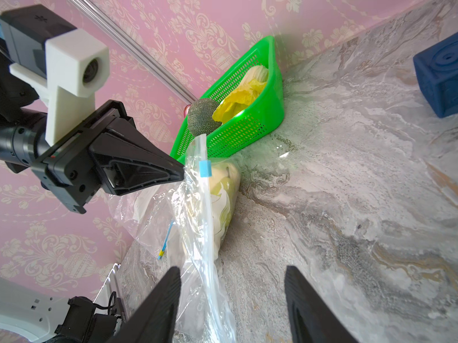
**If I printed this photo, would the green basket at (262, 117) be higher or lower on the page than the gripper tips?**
higher

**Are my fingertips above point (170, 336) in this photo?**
yep

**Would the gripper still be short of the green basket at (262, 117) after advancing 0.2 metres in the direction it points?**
yep

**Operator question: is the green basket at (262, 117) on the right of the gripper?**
yep

